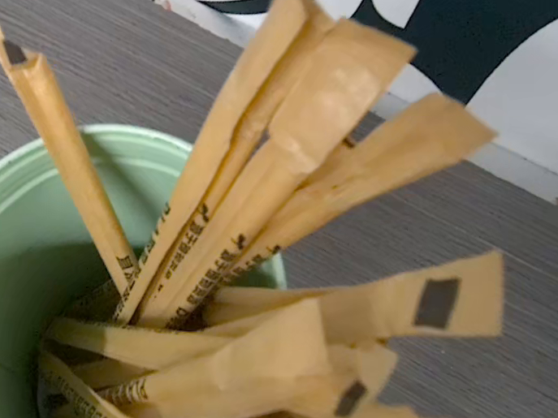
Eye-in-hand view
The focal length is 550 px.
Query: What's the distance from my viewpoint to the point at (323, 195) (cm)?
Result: 11 cm
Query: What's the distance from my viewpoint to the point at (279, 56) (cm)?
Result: 11 cm
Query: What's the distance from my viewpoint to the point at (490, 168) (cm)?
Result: 39 cm
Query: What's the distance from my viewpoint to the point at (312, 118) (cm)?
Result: 11 cm
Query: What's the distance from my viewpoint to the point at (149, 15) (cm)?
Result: 37 cm
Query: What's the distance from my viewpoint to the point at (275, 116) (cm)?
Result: 11 cm
